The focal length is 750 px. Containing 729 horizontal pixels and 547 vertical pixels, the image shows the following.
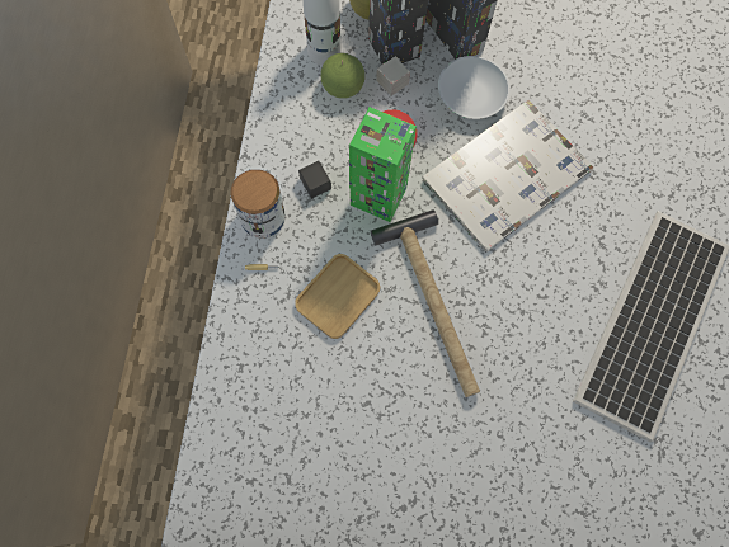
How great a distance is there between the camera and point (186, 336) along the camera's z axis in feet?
5.909

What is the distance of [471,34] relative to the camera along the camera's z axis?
1.269 meters

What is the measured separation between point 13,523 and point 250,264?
2.019ft

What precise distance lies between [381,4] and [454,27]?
0.499 ft

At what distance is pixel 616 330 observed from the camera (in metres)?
1.174

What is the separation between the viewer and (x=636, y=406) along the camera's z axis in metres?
1.138

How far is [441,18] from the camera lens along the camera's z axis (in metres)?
1.305

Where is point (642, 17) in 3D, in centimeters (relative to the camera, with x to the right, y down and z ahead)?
(51.6, -47.8, 137.7)

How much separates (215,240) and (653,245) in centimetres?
107.0

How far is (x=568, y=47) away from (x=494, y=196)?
1.120 ft

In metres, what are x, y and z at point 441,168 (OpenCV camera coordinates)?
(0.129, -0.178, 1.259)

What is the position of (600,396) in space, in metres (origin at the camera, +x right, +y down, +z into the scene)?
(0.359, 0.187, 1.142)

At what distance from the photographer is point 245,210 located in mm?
1130

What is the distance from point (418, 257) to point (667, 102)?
1.796ft

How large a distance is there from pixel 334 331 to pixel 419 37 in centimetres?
52.7

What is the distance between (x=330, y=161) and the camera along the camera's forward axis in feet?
4.188

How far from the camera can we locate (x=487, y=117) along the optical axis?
1279 millimetres

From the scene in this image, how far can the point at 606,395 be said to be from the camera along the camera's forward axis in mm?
1143
